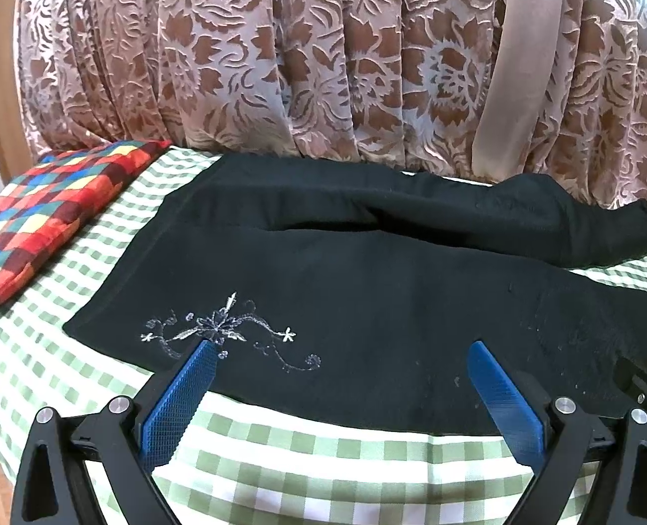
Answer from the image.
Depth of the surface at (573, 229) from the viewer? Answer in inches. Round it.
Looks like 12 inches.
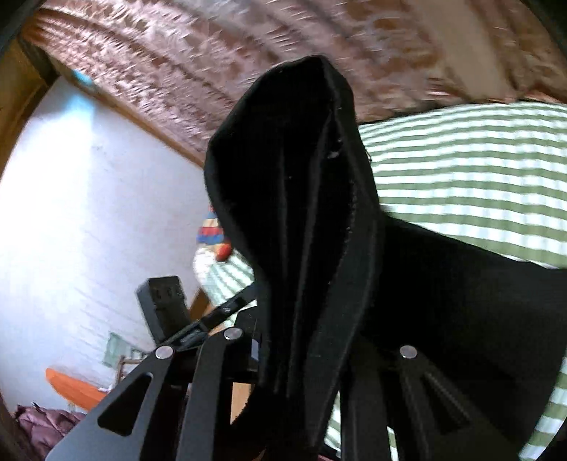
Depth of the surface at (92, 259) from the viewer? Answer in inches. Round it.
Looks like 52 inches.
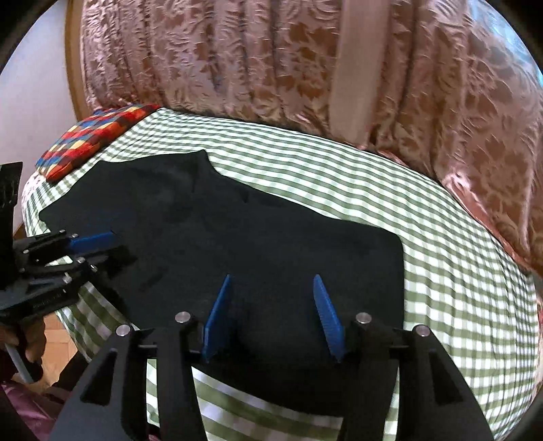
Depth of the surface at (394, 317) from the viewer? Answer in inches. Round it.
Looks like 6 inches.
